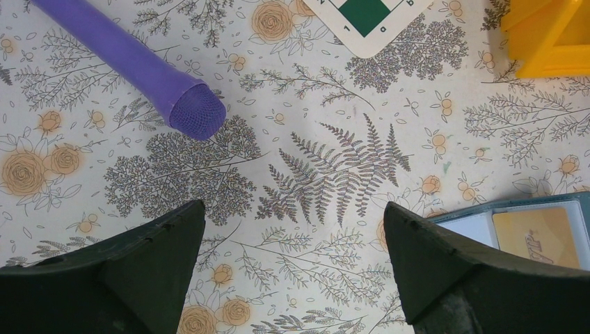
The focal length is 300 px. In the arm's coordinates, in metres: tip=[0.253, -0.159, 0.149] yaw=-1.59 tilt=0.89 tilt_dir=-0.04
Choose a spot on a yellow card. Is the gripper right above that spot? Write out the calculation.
Yellow card: pixel (533, 232)
Going straight down, the gripper lands at: (289, 192)
Offset right in the image ≈ 0.222 m
Offset up in the image ≈ -0.035 m
Image right, in the arm's axes = (cos(yaw), sin(yaw)) = (cos(-1.59), sin(-1.59)) = (-0.019, -1.000)
Image up, in the arm's axes = (-sin(yaw), cos(yaw)) = (1.000, -0.019)
Move = offset right · image right + offset up · image up = 0.222 · (-0.019, -1.000) + (-0.035) · (1.000, -0.019) = (-0.039, -0.221) m
New position = tip + move = (0.253, -0.159) + (-0.039, -0.221) = (0.214, -0.380) m
Distance to move = √((-0.039)² + (-0.221)²) = 0.224 m
Lined up (within 0.02 m)? 0.224 ≥ 0.02, so no
